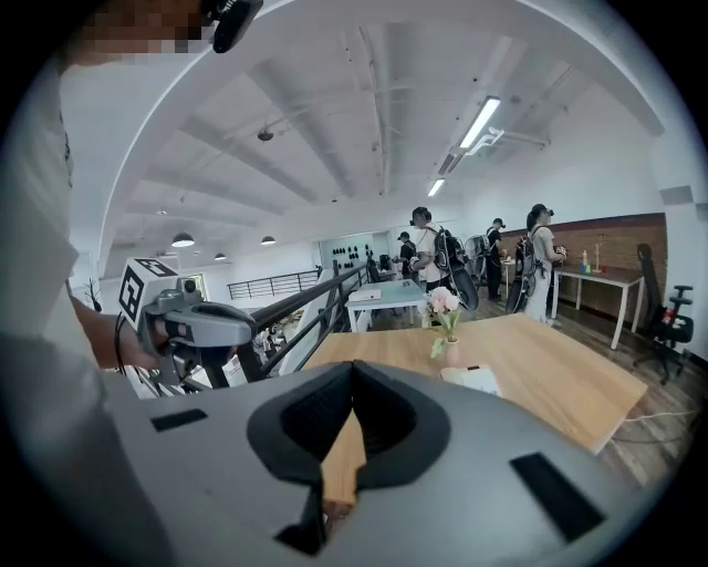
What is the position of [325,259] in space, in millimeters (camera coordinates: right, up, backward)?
(-996, 785, -6072)

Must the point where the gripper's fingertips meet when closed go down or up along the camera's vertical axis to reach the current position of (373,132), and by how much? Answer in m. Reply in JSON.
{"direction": "up", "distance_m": 2.889}

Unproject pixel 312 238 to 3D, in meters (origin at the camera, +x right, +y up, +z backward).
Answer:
(-1.475, 1.549, -5.924)

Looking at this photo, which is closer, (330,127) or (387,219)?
(330,127)

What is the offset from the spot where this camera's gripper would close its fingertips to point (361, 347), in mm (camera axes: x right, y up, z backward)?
(48, -276, -691)

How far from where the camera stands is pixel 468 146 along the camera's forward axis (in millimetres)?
1978

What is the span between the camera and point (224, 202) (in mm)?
4037

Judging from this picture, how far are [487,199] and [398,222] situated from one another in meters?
2.88

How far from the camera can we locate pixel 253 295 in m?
6.02

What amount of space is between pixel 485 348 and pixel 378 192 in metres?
6.00

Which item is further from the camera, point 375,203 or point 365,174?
point 375,203

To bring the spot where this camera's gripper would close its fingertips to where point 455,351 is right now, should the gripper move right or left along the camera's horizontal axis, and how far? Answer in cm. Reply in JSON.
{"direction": "right", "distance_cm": 33.5}

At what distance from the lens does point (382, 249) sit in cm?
588.9

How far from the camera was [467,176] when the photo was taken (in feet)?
12.17

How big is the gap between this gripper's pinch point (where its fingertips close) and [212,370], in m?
0.58

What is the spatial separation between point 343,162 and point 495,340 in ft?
14.82

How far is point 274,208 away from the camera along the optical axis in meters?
5.60

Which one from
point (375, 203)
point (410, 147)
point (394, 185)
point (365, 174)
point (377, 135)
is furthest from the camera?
point (375, 203)

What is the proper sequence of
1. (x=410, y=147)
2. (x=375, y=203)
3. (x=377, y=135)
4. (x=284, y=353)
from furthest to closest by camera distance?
(x=375, y=203), (x=410, y=147), (x=377, y=135), (x=284, y=353)

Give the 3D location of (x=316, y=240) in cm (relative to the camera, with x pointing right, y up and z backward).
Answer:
(-130.8, 146.3, -592.8)

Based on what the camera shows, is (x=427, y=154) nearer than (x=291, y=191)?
Yes

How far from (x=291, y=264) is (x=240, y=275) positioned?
228.0 centimetres

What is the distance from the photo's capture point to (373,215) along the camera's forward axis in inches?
223.93

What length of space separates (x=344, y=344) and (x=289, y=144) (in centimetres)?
385.3

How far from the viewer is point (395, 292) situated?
5.885 feet

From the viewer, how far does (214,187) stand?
3271 mm

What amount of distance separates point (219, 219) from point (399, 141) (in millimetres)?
5882
